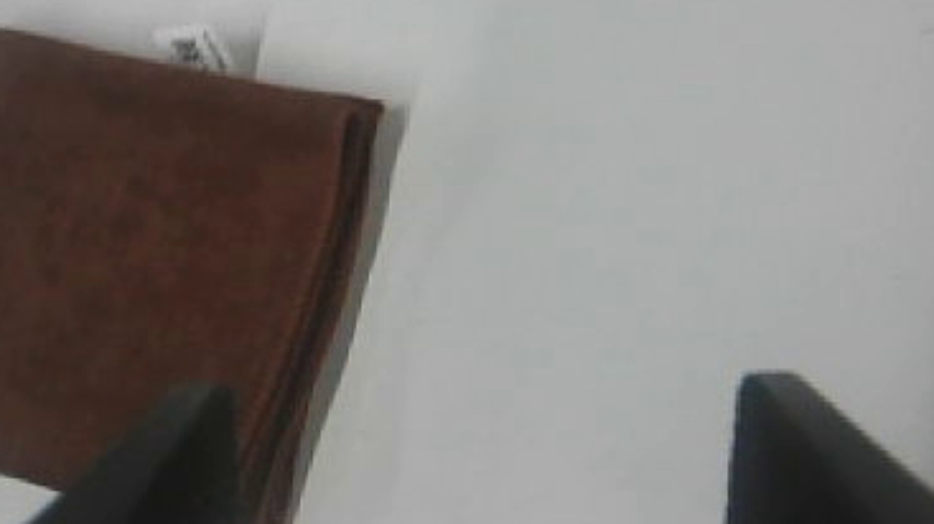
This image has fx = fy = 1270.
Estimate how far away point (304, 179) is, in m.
0.401
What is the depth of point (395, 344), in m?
0.400
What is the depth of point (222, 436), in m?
0.111
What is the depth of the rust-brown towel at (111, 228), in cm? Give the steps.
Physical size ≈ 13.7 cm
Opposite edges: (46, 484), (154, 65)
Size in the image = √((154 - 46)² + (484 - 65)²) = 433 px
Distance from the camera = focal length · physical size / size in the image = 1270 · 13.7 / 433 = 40.2 cm
